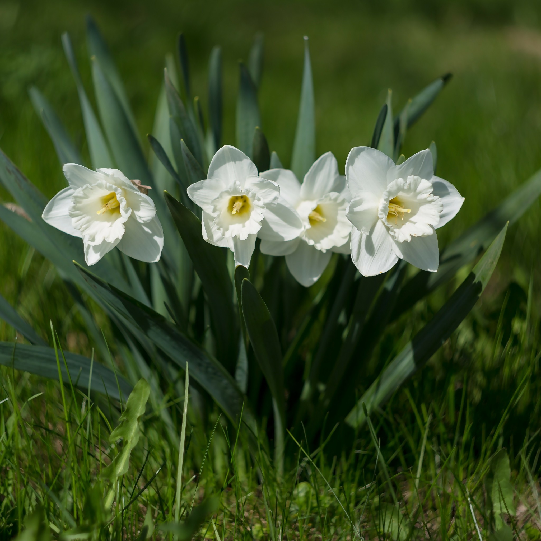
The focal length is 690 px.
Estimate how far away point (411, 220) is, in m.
0.45
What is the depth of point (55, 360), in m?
0.50
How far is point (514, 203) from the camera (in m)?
0.53
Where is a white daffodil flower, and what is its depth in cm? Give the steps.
Pixel: (313, 217)
Endpoints: (306, 286), (320, 156)
Size in the image = √((320 − 306)² + (286 − 156)²) = 131 px
True size ≈ 9.2 cm
Depth = focal length × true size / size in the image = 690 × 9.2 / 131 = 48.5 cm
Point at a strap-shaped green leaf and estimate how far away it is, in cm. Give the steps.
Pixel: (430, 334)
Endpoints: (352, 425), (506, 225)
Size in the image = √((506 − 352)² + (425 − 225)²) = 252 px
True size ≈ 18.9 cm
Depth = focal length × true size / size in the image = 690 × 18.9 / 252 = 51.7 cm
